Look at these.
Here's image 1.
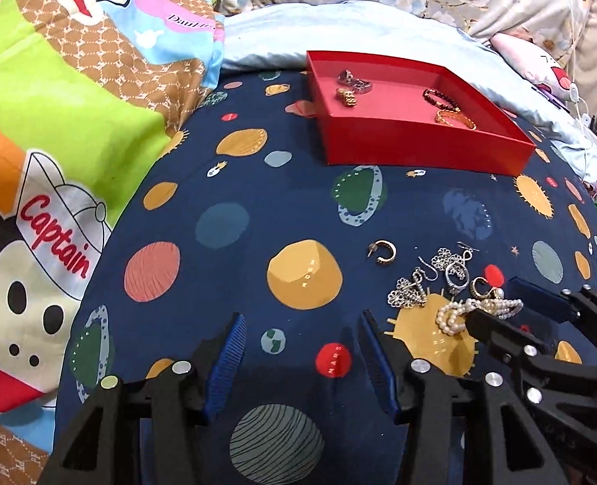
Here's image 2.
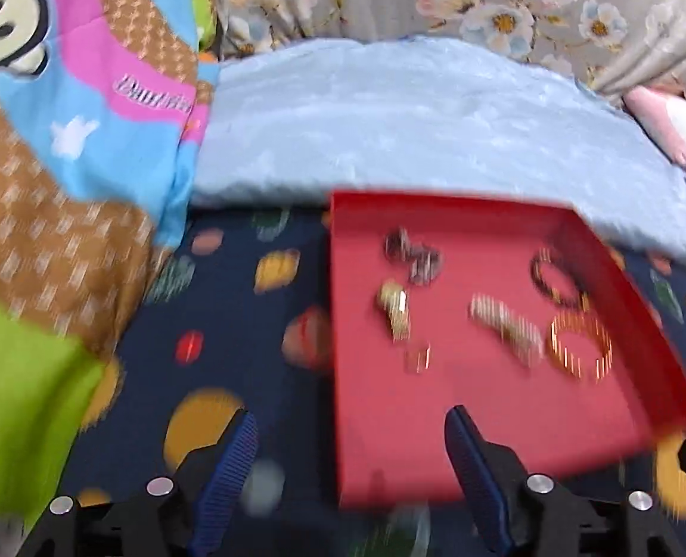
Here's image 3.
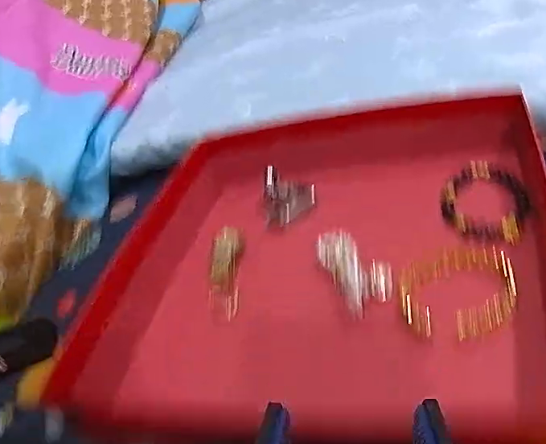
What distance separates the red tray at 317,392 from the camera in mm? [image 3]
224 mm
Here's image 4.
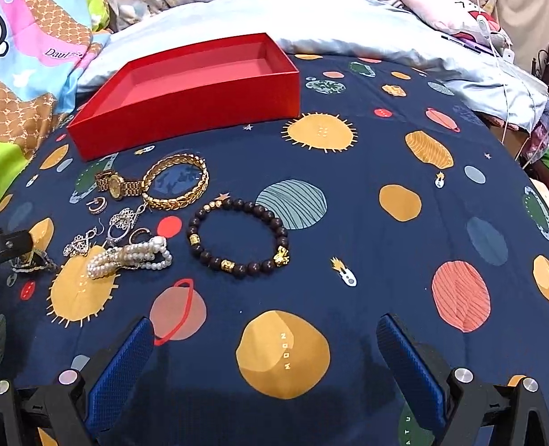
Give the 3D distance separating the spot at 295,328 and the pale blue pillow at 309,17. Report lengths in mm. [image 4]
745 mm
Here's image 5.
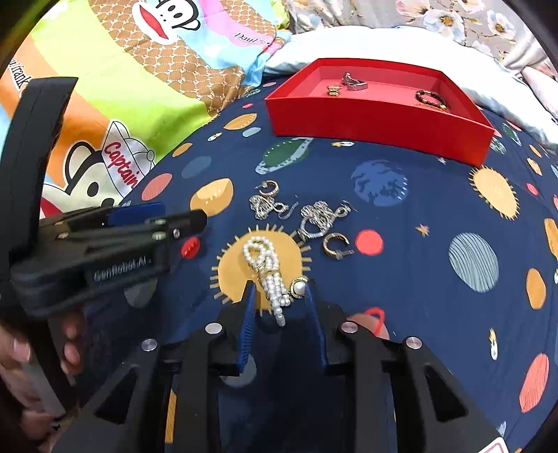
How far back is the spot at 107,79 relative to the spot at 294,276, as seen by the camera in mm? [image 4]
249 mm
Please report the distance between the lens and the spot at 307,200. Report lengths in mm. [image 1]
195 mm
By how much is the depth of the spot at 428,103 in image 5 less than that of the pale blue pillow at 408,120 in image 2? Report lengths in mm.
245 mm
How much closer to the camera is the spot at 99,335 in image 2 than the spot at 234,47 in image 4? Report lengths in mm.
160 mm
